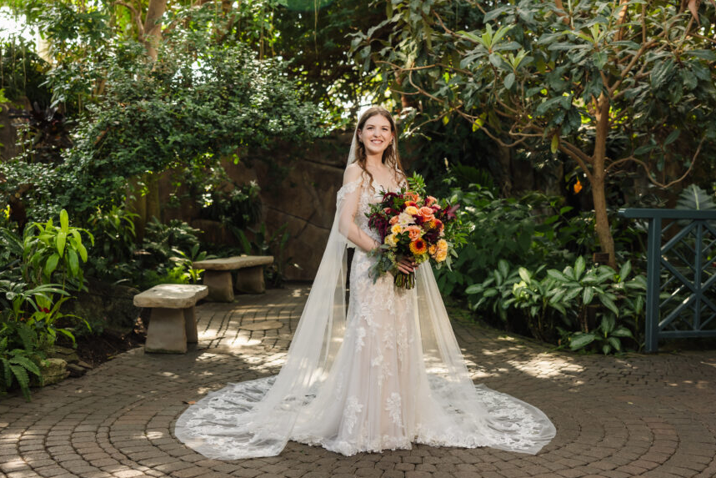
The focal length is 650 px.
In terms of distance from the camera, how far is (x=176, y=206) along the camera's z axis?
34.5 ft

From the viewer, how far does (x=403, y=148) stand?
1087cm

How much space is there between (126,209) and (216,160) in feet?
5.42

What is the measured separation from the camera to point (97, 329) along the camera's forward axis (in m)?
6.51

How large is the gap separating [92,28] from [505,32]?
5716 mm

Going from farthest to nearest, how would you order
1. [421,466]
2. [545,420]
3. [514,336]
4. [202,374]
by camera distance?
[514,336] > [202,374] > [545,420] > [421,466]

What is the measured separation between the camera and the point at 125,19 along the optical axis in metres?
11.3

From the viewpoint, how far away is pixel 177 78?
8663mm

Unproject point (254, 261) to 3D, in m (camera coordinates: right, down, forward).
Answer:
(-1.56, 0.34, 9.74)

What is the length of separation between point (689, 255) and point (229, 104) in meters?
6.14

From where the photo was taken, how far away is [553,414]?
4560 mm

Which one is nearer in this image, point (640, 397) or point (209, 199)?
point (640, 397)

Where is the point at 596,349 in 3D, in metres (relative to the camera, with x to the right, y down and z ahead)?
(2.41, 1.12, 6.54)

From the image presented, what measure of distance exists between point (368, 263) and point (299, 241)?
7850 millimetres

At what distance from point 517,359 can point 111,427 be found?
375 cm

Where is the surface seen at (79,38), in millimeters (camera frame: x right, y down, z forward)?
(-3987, -2864, 9227)

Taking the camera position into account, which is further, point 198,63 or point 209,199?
point 209,199

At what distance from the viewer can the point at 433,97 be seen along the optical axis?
725cm

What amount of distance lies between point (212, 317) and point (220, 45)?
418cm

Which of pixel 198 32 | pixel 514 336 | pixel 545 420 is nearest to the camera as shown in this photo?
pixel 545 420

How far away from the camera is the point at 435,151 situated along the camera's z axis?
34.4 ft

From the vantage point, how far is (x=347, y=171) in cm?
424

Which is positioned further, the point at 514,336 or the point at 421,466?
the point at 514,336
